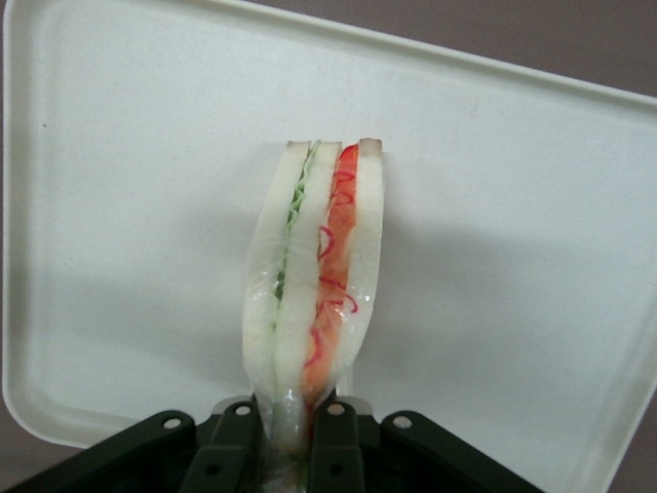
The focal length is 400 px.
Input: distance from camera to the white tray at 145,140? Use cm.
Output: 21
